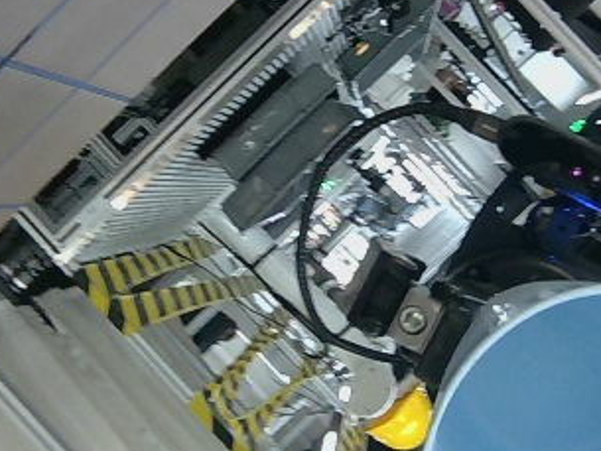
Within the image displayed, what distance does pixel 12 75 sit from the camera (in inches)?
39.67

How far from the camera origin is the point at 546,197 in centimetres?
42.5

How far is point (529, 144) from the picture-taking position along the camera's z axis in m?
0.423

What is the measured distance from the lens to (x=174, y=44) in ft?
4.453

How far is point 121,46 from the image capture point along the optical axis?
1189 millimetres

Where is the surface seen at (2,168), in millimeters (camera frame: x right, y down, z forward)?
(-401, -77, 1240)

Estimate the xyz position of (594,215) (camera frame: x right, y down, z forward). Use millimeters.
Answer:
(134, -5, 413)

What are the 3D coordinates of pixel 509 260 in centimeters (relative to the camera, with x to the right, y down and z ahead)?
(9.1, 1.5, 39.8)

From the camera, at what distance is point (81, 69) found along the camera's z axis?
115.9 centimetres

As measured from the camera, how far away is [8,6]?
86.9cm

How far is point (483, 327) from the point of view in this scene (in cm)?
27.2

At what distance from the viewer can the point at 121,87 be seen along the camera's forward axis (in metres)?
1.341
